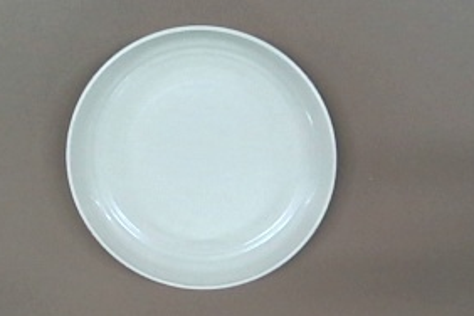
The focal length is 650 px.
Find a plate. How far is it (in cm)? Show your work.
Pixel: (200, 153)
Edge pixels: (66, 157), (335, 157)
Size in the image = 335 − 66 = 269 px
Physical size ≈ 19.8 cm
Depth = focal length × physical size / size in the image = 650 × 19.8 / 269 = 47.8 cm
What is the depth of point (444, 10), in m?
0.472
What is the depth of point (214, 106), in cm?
48.5
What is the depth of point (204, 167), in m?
0.500
